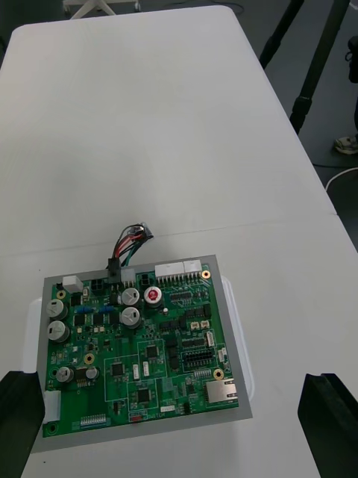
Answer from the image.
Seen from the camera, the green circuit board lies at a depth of 281mm.
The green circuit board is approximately 172mm in width.
